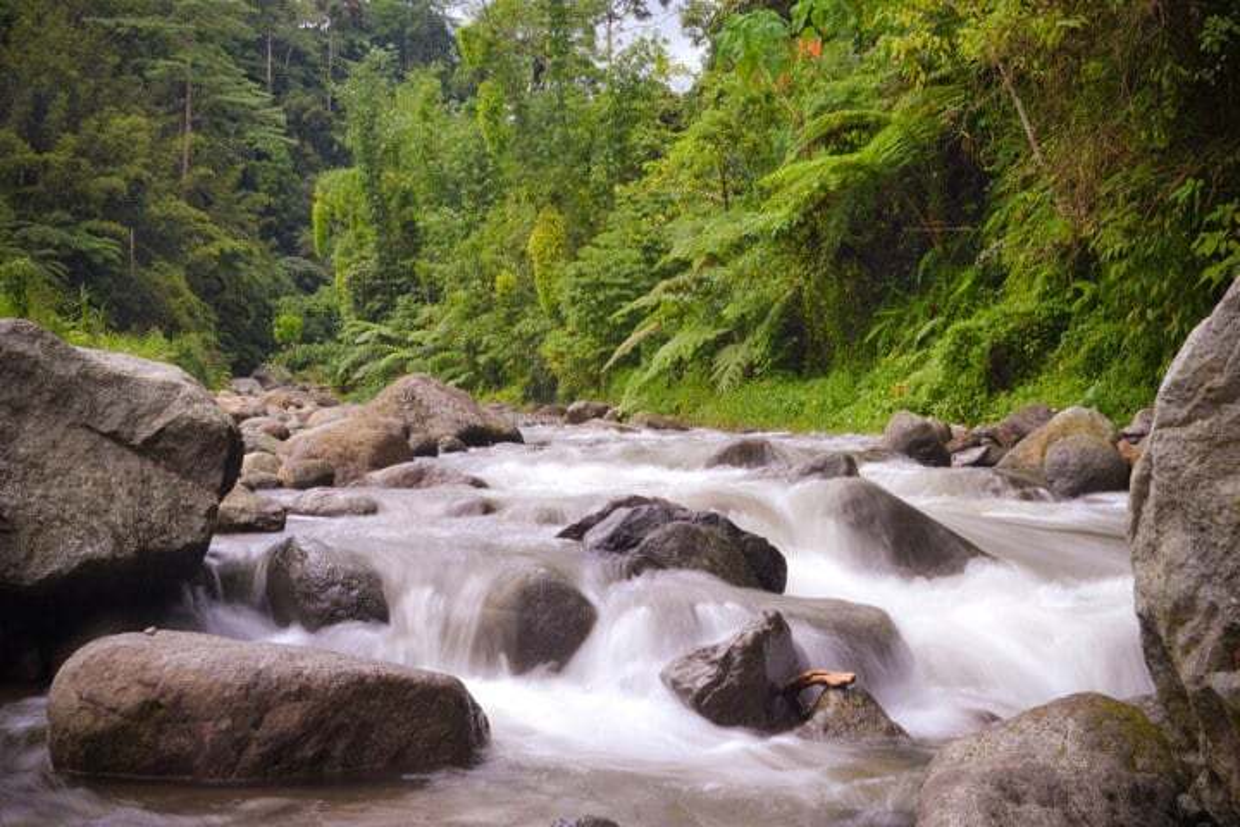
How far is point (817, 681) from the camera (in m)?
4.48
